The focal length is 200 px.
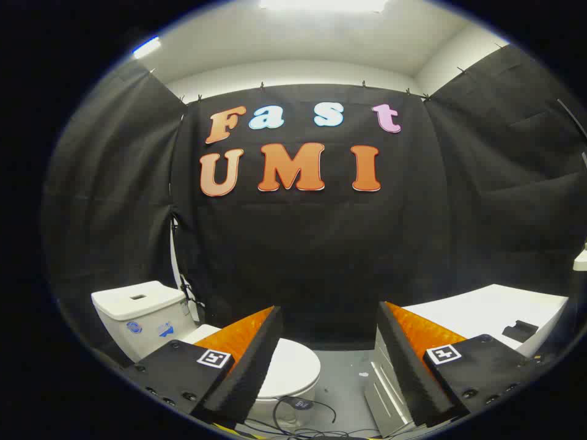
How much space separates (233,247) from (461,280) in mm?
1521

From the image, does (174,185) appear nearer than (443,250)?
No

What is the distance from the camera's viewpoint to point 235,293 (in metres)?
1.340

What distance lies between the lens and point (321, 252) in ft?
3.758

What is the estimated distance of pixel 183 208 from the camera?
4.510 ft

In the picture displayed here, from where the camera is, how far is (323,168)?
1.137 meters

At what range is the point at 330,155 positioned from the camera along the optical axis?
112.7 centimetres

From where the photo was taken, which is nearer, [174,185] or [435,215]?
[435,215]

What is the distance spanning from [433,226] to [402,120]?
2.803 ft

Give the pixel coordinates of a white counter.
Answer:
(484, 308)

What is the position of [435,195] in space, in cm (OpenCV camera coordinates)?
(84.7, -17.7, 95.7)

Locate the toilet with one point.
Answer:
[135, 311]

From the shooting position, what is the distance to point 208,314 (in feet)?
4.670

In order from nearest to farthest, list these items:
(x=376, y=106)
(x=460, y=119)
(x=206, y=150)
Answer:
(x=460, y=119), (x=376, y=106), (x=206, y=150)

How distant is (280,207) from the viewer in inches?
47.53

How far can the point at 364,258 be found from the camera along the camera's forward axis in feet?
3.538

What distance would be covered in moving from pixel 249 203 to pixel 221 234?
0.337m

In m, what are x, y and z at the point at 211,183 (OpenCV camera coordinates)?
(-0.605, -0.298, 1.328)

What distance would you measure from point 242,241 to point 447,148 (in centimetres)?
152.5
